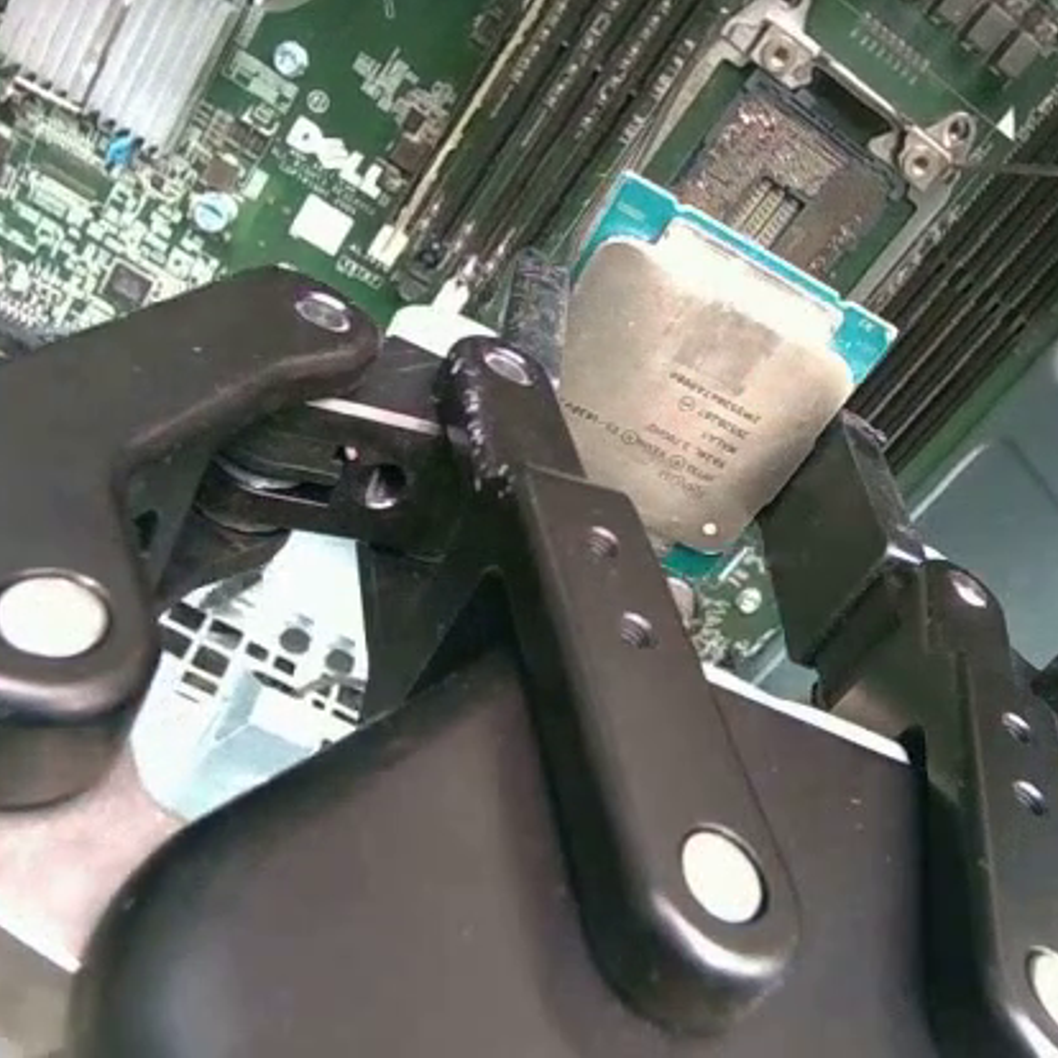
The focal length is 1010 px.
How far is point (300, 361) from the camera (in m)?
0.095
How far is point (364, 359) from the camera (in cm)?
10.2
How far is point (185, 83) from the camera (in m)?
0.246
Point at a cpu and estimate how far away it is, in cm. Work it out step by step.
Position in the image: (711, 407)
Opposite edges: (569, 310), (806, 455)
Size in pixels = sqrt((806 - 569)^2 + (455 - 310)^2) = 278 px
Physical size ≈ 4.1 cm
Depth = focal length * physical size / size in pixels = 1010 * 4.1 / 278 = 14.9 cm
